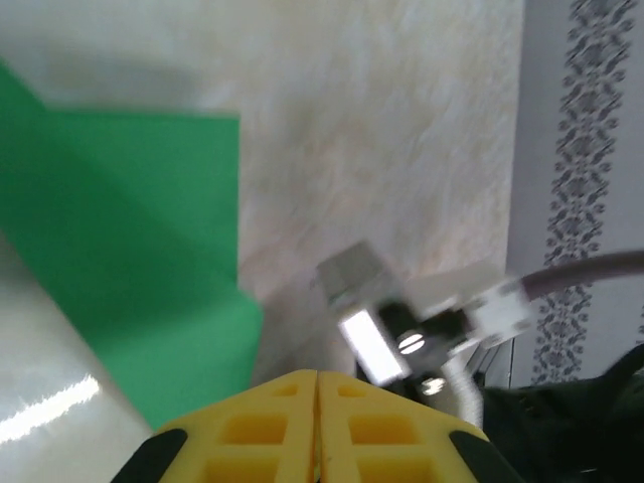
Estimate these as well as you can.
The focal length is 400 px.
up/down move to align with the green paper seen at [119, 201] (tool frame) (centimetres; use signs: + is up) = 3.1
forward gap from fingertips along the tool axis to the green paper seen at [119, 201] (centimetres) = 4.5
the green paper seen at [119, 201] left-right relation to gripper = left
